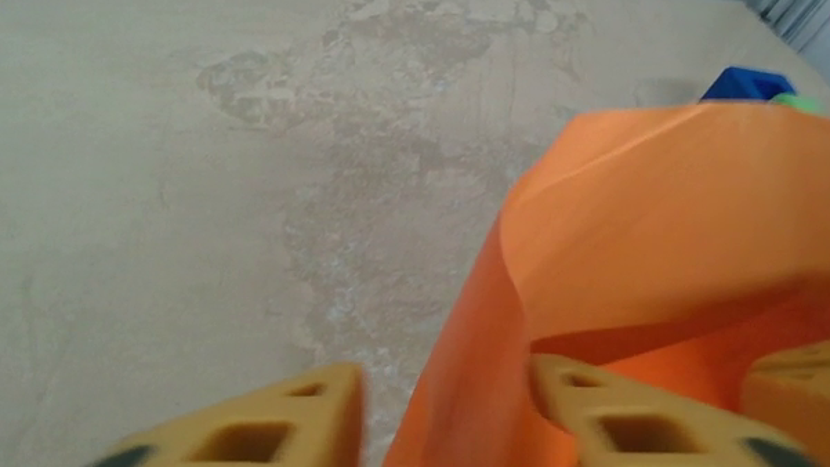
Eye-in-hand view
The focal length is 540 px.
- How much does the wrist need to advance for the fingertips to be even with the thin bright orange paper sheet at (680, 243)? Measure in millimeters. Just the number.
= 44
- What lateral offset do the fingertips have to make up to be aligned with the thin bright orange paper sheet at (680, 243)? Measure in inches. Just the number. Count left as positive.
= -2.3
